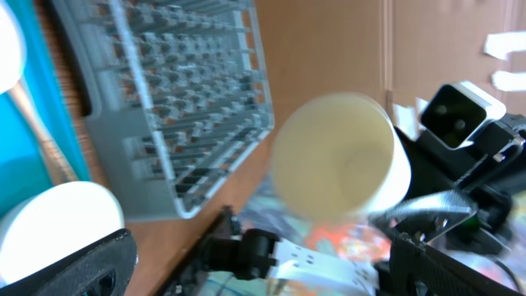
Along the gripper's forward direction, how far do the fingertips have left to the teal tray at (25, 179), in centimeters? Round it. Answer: Around 16 centimeters.
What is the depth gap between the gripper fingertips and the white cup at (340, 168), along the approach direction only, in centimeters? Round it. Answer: Around 6 centimeters.
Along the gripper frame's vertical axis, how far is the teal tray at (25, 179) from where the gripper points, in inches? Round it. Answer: Down 3 inches.
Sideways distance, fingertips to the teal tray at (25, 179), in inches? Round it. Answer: Left 10 inches.
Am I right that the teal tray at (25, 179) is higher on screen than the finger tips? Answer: Yes.
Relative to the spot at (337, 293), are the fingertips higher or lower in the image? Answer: Higher.
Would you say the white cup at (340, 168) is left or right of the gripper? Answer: Right.
